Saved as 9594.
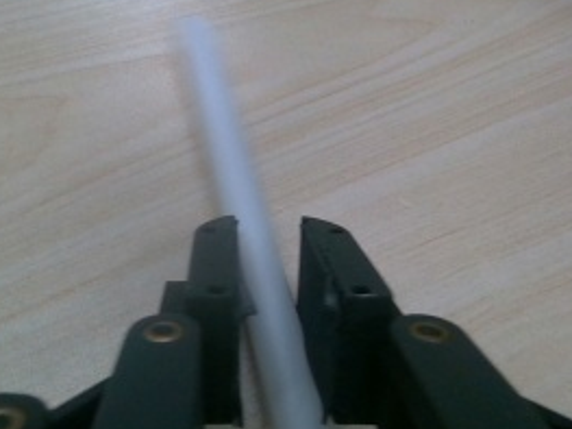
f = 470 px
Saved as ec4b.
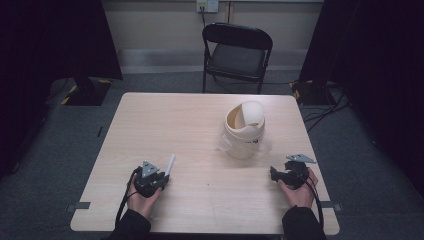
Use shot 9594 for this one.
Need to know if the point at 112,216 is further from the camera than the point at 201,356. Yes.
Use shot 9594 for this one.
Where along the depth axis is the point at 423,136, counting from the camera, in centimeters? 15.6 cm.
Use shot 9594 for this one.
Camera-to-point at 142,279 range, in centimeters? 11.4 cm.
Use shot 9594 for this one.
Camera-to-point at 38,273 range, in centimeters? 11.0 cm.
